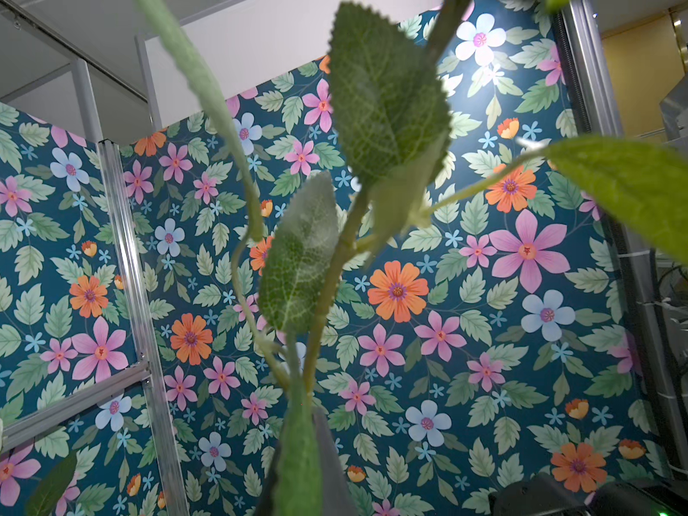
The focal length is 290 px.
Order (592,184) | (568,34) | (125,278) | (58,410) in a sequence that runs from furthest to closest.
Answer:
1. (125,278)
2. (568,34)
3. (58,410)
4. (592,184)

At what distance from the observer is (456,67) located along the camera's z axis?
1.955ft

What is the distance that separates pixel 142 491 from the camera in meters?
0.591

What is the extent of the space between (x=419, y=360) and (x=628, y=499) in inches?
13.11

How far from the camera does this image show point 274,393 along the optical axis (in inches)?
25.52

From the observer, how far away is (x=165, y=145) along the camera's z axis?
66.6 centimetres

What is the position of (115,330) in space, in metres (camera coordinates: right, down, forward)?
(-0.534, 0.157, 0.604)

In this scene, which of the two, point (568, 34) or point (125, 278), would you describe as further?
point (125, 278)

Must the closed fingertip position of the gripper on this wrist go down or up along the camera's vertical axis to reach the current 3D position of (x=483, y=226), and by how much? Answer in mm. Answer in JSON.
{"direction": "up", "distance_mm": 109}

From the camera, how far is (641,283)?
54.7cm

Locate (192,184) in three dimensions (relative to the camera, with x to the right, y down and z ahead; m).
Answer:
(-0.370, -0.166, 0.659)

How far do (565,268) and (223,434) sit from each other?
0.795 meters

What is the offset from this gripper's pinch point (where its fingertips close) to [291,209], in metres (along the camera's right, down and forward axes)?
(-0.007, -0.068, 0.010)

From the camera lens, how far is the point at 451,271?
0.606 metres

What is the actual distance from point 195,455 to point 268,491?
818 millimetres

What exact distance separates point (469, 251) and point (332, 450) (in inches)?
23.02

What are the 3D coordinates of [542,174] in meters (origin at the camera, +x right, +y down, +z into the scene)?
(0.360, -0.144, 0.587)

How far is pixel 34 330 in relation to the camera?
44.8 cm

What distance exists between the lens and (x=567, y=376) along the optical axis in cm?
59.1

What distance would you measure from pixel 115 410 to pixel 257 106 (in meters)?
0.707

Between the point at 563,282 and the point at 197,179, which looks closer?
the point at 563,282

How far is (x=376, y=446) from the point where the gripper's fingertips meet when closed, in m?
0.635

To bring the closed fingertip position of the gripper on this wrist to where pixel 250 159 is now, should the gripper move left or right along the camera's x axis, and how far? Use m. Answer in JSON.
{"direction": "left", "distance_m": 0.206}

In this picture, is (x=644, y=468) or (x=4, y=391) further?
(x=644, y=468)

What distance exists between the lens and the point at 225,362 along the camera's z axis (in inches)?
25.92

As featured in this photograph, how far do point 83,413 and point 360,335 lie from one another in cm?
57.4

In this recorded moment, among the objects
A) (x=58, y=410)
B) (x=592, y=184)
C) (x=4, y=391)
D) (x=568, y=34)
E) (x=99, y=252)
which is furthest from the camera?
(x=99, y=252)
